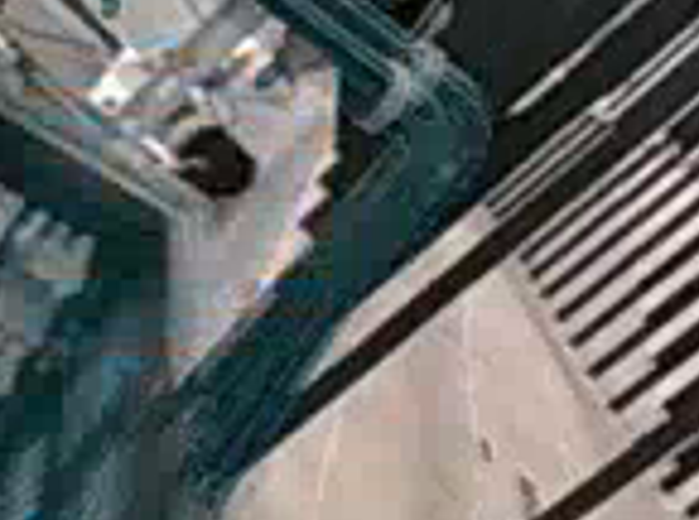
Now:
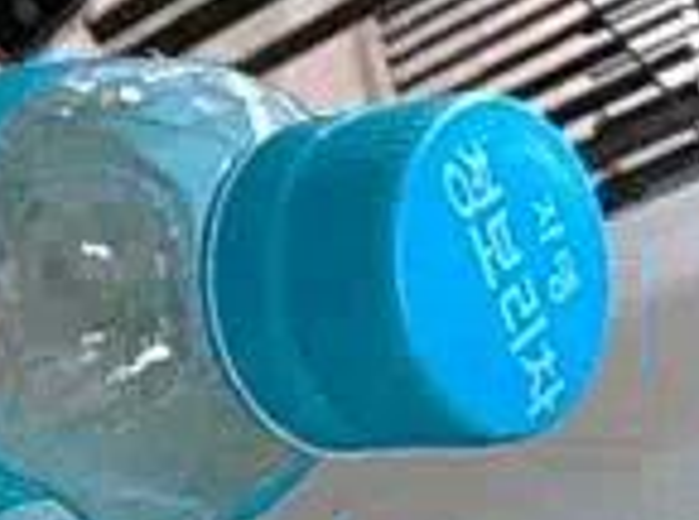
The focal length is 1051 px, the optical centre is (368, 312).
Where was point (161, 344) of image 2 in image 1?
moved
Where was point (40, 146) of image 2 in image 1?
moved
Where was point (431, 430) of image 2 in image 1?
moved
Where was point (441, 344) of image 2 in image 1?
moved
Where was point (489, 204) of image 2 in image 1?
moved
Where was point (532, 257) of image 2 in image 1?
moved
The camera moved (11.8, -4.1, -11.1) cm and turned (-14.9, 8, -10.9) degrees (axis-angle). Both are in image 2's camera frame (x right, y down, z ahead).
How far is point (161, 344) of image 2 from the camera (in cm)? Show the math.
Match in image 1: it moved, so can't triangulate
Estimated depth ~ 10.2 cm
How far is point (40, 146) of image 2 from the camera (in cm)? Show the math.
Match in image 1: it moved, so can't triangulate
Estimated depth ~ 11.1 cm
